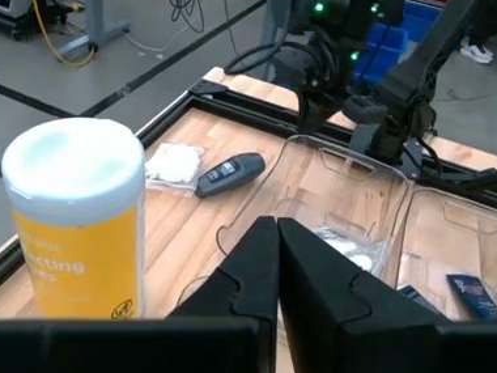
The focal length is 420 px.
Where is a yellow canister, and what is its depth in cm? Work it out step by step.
Pixel: (73, 161)
Opposite edges: (15, 218), (143, 218)
Size in pixels = 143 - 15 = 128 px
Physical size ≈ 9.5 cm
Distance from the camera = focal length · physical size / size in pixels = 420 · 9.5 / 128 = 31.2 cm
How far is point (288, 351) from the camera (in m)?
0.448
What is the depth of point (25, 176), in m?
0.304
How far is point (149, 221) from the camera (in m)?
0.569
